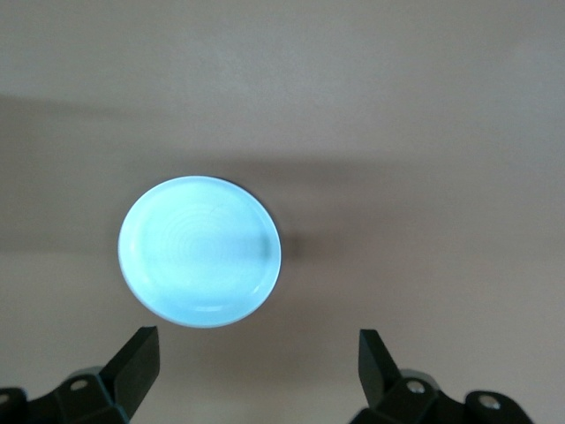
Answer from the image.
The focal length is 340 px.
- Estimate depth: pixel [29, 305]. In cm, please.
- 42.5 cm.
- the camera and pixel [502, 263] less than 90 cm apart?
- Yes.
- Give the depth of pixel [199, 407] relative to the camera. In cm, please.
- 47.2 cm.
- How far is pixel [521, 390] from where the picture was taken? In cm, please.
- 47.8 cm.
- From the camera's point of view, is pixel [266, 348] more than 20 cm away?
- Yes.
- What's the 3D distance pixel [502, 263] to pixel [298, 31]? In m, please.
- 0.370 m.
